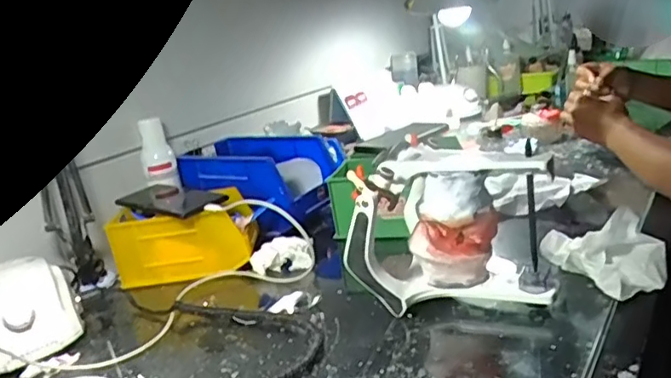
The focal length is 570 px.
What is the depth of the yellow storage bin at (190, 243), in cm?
74.8
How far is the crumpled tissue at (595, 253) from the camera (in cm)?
56.1
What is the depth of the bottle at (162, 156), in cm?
83.5
